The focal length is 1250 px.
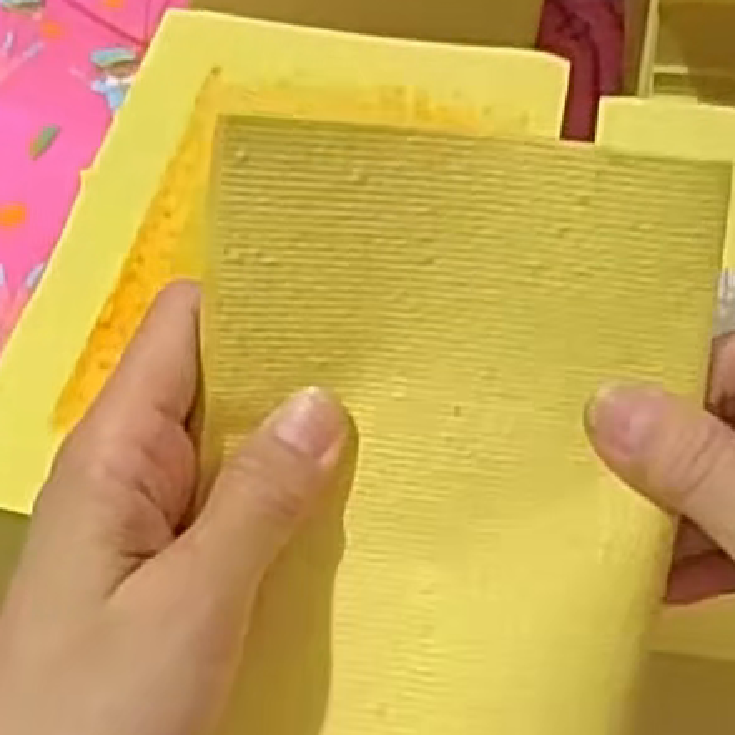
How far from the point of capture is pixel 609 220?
10.79 inches

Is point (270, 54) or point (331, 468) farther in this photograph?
point (270, 54)

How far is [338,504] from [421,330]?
4.5cm

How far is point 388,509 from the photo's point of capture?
0.290m

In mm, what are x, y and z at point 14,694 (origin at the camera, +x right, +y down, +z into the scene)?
(-69, 63, 247)

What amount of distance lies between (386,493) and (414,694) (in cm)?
4.6

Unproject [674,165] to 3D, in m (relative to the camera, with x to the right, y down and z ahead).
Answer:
(0.066, -0.044, 0.267)

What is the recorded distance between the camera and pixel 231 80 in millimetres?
469

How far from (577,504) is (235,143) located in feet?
0.366

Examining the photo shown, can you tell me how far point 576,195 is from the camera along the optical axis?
27.4 centimetres

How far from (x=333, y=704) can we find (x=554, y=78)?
0.272m

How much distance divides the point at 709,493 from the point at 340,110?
248mm

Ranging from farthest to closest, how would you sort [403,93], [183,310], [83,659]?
[403,93]
[183,310]
[83,659]

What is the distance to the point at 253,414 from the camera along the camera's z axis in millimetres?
287

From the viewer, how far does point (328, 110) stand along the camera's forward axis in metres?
0.460

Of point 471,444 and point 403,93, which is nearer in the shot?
point 471,444

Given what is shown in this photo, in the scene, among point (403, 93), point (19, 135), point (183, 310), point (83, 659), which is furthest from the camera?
point (19, 135)

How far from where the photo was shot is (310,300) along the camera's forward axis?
0.281 m

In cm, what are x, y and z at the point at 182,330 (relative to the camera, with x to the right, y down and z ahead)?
(-4.1, -0.8, 28.0)

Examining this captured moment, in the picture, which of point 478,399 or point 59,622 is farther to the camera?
point 478,399

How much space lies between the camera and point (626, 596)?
0.282m

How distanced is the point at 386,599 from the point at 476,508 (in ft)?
0.096

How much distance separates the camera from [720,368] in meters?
0.284
